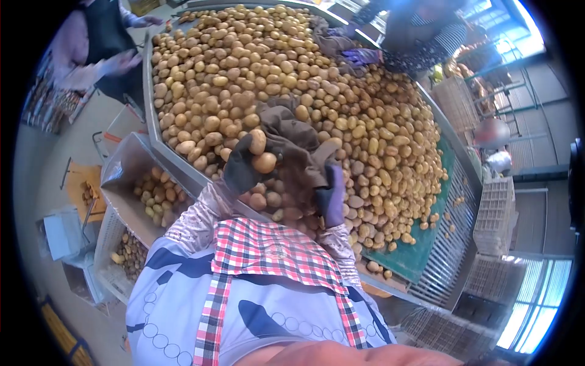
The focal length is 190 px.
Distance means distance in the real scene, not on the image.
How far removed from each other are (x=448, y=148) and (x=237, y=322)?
1242 millimetres

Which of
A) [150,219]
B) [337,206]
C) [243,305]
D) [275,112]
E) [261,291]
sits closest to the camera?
[243,305]

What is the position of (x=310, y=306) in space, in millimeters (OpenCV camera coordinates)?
(15, 156, 207)

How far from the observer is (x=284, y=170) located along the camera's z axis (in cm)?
54.2

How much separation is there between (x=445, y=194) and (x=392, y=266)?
1.812 ft

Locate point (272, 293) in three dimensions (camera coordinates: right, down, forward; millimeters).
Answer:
(-32, 135, 206)

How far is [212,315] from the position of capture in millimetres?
146

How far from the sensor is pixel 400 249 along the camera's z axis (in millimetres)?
716

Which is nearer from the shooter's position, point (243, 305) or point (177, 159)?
point (243, 305)

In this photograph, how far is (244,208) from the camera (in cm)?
49.2

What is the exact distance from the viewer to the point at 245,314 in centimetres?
16.6

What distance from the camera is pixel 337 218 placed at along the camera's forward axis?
430 millimetres

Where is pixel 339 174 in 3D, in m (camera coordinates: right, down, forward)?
(0.094, -0.028, 0.425)

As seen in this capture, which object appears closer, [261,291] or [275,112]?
[261,291]

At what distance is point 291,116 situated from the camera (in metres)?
0.546

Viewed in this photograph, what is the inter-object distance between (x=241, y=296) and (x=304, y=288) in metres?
0.087

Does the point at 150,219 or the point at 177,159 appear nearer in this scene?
the point at 177,159

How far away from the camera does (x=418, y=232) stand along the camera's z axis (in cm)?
74.7

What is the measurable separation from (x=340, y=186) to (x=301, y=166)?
110 millimetres

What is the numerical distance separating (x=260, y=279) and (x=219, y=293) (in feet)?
0.184

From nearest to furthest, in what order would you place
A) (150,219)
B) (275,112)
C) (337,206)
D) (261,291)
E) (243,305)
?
(243,305) → (261,291) → (337,206) → (275,112) → (150,219)

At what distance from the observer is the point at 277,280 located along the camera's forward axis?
0.719 ft

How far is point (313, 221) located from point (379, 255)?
1.156 feet
